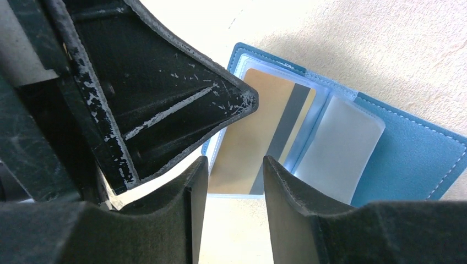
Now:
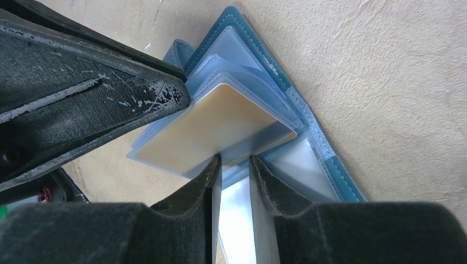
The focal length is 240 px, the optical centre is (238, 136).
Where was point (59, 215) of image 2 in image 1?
on the gripper
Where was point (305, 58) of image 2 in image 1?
[401, 79]
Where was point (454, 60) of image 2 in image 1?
out of view
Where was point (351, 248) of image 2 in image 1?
on the gripper
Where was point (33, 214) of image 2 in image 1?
on the gripper
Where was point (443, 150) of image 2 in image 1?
out of view
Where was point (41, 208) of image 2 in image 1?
on the gripper
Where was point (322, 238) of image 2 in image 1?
on the gripper
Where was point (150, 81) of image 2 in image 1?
moved
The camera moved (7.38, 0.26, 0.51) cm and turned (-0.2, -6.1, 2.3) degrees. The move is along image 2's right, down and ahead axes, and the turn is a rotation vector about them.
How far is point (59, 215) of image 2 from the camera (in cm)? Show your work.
In image 1: it moves with the camera, so can't triangulate
Depth ~ 3.3 cm
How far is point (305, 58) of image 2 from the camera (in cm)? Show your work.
In image 1: (401, 79)
Lens distortion: small
Corrected for the turn = (401, 79) rotated by (0.2, 6.1, -2.3) degrees = (439, 66)
Shift in x = 439 - 305 = 134 px
Pixels from centre = 439 - 238 = 201 px
Depth = (focal length * move right - pixels from centre * move ahead) / shift = (240 * 7.38 - 201 * 0.51) / 134 = (1771.2 - 102.51) / 134 = 1668.69 / 134 = 12.5 cm
